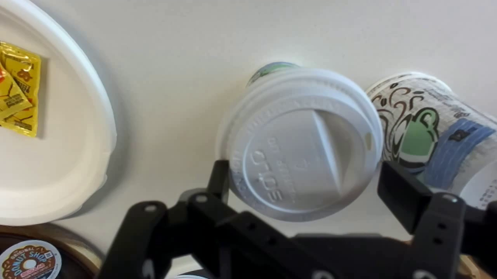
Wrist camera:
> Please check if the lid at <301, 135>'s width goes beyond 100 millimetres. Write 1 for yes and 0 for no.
0
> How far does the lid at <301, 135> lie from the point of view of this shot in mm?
144 millimetres
